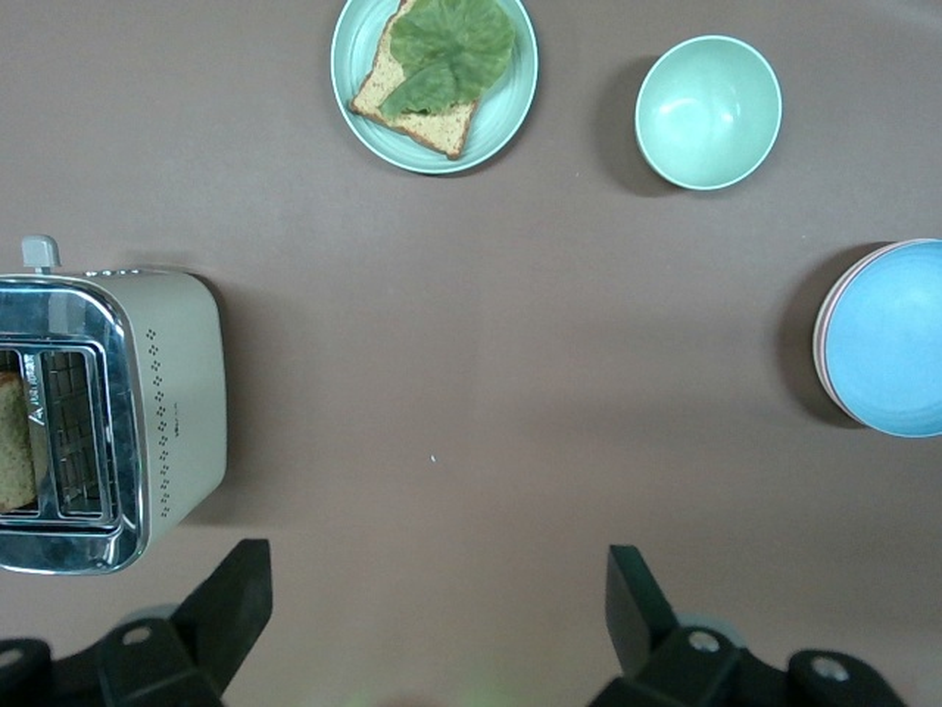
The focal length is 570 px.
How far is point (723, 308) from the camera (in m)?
0.606
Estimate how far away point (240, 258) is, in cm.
60.0
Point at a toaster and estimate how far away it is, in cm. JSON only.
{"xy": [112, 376], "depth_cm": 44.3}
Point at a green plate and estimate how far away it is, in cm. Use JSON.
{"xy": [505, 103], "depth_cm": 56.4}
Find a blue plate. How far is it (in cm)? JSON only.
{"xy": [880, 349], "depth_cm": 59.4}
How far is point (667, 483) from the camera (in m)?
0.642
